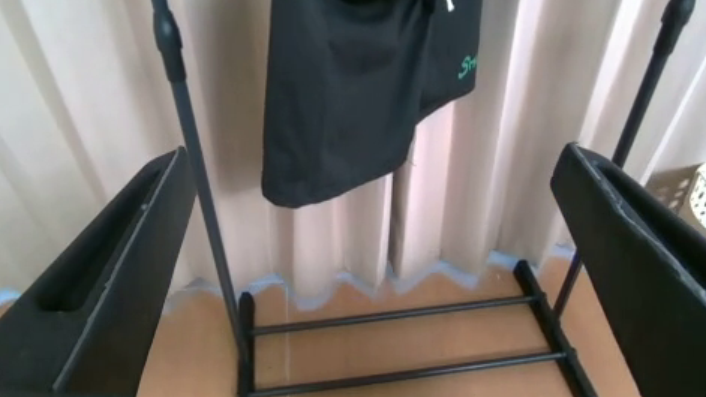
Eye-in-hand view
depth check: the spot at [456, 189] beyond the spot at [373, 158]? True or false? true
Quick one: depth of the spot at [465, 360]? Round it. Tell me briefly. Roughly 1.19 m.
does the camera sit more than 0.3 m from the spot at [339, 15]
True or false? true
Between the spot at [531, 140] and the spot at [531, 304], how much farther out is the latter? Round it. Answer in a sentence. The gap is 0.18 m.
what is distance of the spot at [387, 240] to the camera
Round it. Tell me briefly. 1.25 m or so.
